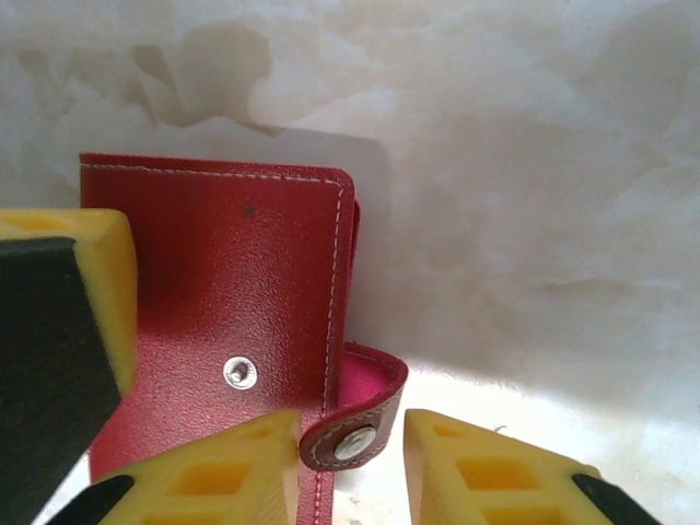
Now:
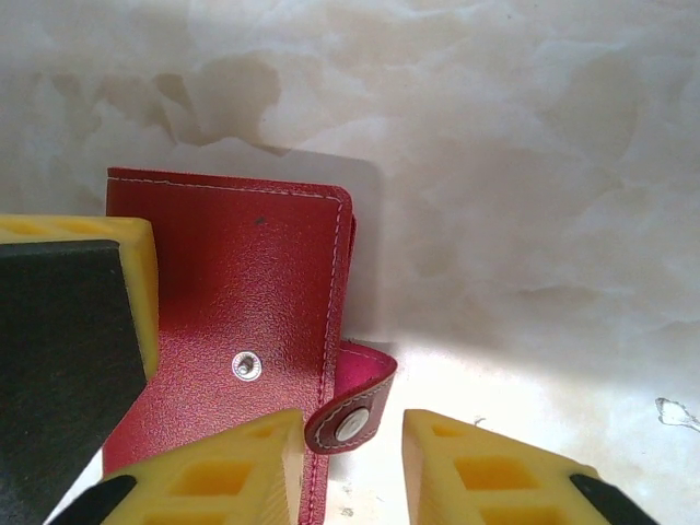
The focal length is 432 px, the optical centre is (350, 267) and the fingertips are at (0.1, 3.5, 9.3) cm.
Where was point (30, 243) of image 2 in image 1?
out of view
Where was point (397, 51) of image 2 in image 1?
[404, 12]
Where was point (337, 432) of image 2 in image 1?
[337, 450]
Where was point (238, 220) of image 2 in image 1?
[226, 209]
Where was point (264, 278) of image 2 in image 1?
[256, 274]
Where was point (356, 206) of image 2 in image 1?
[359, 191]
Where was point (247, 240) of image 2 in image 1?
[236, 231]
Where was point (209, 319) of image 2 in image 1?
[196, 322]
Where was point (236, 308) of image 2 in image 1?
[226, 309]
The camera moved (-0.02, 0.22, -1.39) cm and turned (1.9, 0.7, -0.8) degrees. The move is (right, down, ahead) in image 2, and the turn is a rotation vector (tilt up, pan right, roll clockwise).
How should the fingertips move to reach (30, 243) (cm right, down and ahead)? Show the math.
Match in image 1: out of view, so can't triangulate
Estimated depth ≈ 7.5 cm
Right of the camera = (x - centre x) * depth / focal length = (30 - 350) * 7.5 / 432 = -5.6 cm
Down from the camera = (y - centre y) * depth / focal length = (243 - 267) * 7.5 / 432 = -0.4 cm
Offset = (right, down, depth) - fingertips = (-5.6, -0.4, 7.5) - (0.1, 3.5, 9.3) = (-5.7, -3.9, -1.8) cm
Between the fingers? no
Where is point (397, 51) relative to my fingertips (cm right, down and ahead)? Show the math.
Match in image 1: (404, 12)
Lens distortion: small
With the camera's turn undone = (404, 12) rotated by (-1.9, -0.7, 0.8) degrees = (401, 32)
Parallax in y = 32 - 51 = -19 px
Pixels from centre = 32 - 267 = -235 px
Depth = (focal length * move down - pixels from centre * move ahead) / parallax = (432 * 0.22 - (-235) * (-1.39)) / (-19) = (95.04 - 326.65) / (-19) = -231.61 / (-19) = 12.2 cm
Right of the camera = (x - centre x) * depth / focal length = (397 - 350) * 12.2 / 432 = 1.3 cm
Down from the camera = (y - centre y) * depth / focal length = (51 - 267) * 12.2 / 432 = -6.1 cm
Offset = (right, down, depth) - fingertips = (1.3, -6.1, 12.2) - (0.1, 3.5, 9.3) = (1.2, -9.6, 2.9) cm
Between the fingers? no
